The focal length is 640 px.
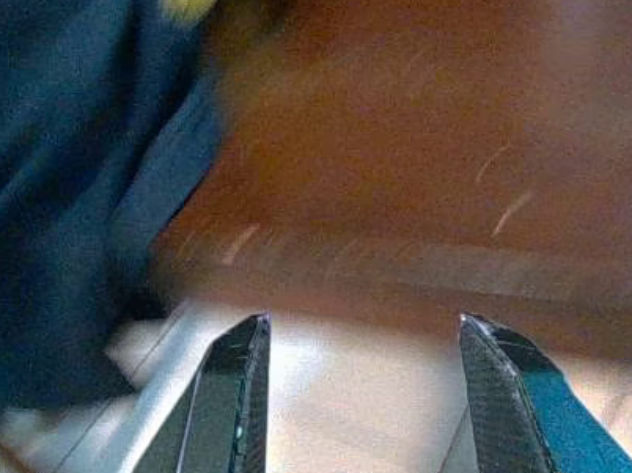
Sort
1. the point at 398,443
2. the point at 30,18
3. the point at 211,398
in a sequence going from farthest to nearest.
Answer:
the point at 398,443, the point at 30,18, the point at 211,398

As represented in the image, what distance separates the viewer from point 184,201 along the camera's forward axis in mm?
246

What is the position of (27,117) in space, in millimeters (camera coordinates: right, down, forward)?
(-100, -41, 222)

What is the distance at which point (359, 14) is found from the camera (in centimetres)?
32.4

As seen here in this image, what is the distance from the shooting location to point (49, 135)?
223 mm

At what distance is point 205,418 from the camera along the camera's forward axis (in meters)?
0.081

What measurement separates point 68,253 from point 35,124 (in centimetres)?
4.7

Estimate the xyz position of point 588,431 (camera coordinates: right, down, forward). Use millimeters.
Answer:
(34, 24, 79)

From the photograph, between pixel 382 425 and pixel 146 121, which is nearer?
pixel 146 121

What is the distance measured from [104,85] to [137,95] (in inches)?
0.62

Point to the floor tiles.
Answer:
(341,399)

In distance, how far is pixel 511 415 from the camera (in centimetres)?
8.5

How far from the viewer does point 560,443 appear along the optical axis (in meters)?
0.076

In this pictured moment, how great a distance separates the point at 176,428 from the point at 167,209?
167 mm

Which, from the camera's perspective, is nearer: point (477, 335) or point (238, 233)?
point (477, 335)

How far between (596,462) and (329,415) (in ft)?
2.968

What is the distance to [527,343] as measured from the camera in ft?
0.323

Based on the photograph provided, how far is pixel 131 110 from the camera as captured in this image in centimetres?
24.2
